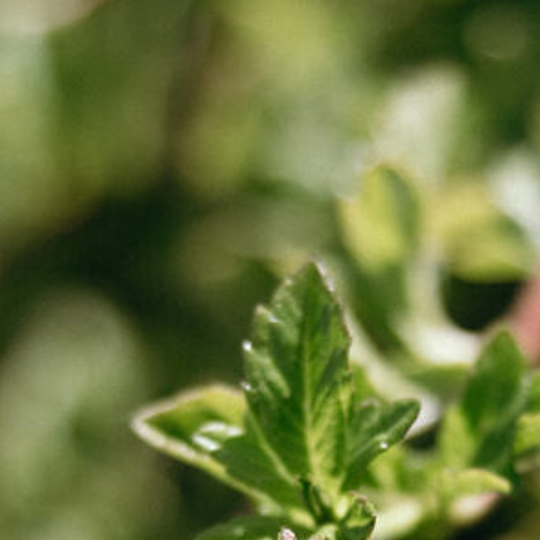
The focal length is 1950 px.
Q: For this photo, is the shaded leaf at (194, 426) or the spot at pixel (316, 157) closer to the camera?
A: the shaded leaf at (194, 426)
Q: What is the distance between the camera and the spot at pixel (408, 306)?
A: approx. 23.9cm
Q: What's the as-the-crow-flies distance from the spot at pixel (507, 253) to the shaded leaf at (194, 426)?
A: approx. 6.4cm
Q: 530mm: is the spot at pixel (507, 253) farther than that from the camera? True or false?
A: false
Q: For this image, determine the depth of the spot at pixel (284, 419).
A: approx. 19.6cm
